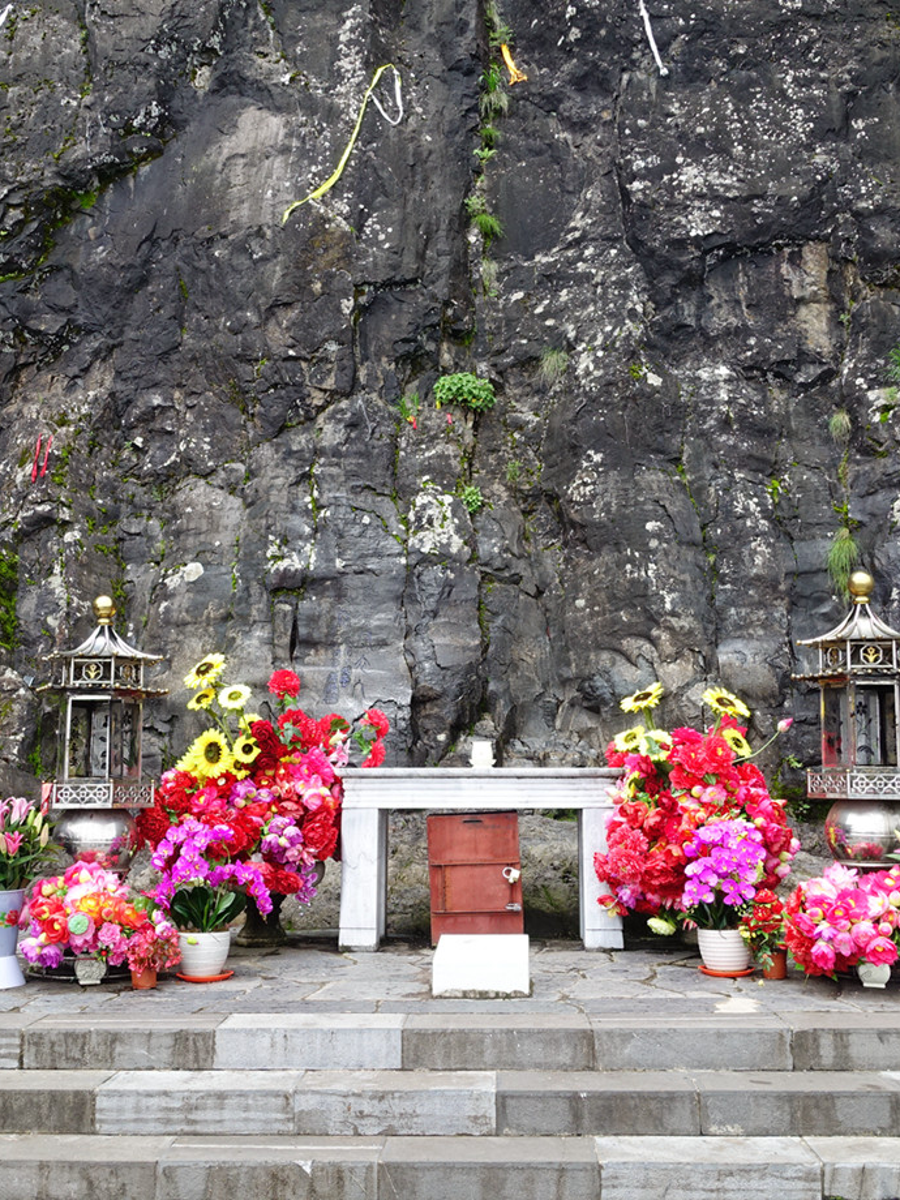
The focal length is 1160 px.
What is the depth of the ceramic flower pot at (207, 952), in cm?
626.6
